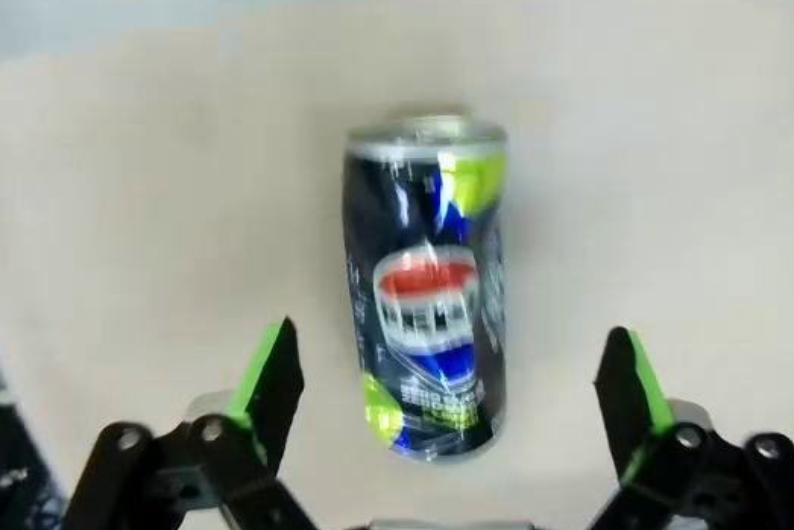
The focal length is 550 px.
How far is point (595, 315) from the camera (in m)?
0.22
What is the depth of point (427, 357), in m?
0.16
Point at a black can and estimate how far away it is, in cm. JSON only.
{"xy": [424, 175], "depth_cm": 14.7}
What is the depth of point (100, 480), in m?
0.08
